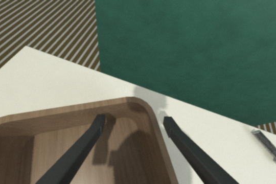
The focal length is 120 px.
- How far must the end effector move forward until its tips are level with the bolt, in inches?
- 1.2 inches ahead.
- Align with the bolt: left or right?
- My answer: right.
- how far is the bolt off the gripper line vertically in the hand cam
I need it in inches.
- Around 3.2 inches down, I think.
